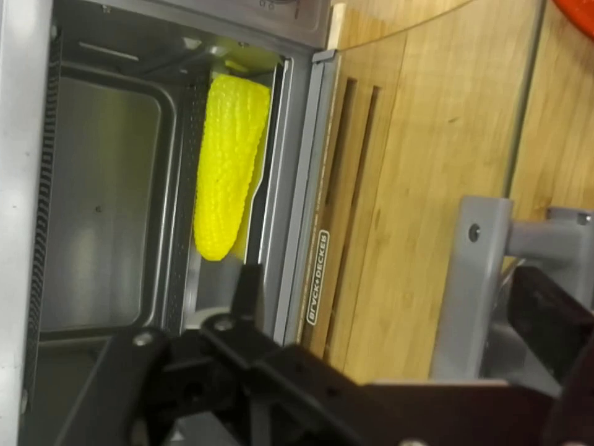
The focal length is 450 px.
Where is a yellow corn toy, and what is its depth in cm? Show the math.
Location: (232, 165)
Opposite edges: (218, 261), (242, 78)
Apparent size = √((242 - 218)² + (261 - 78)²) = 185 px
Real size ≈ 15.8 cm
Depth = focal length · real size / apparent size = 450 · 15.8 / 185 = 38.4 cm
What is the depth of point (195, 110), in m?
0.43
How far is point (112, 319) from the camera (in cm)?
50.7
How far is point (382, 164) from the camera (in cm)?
34.0
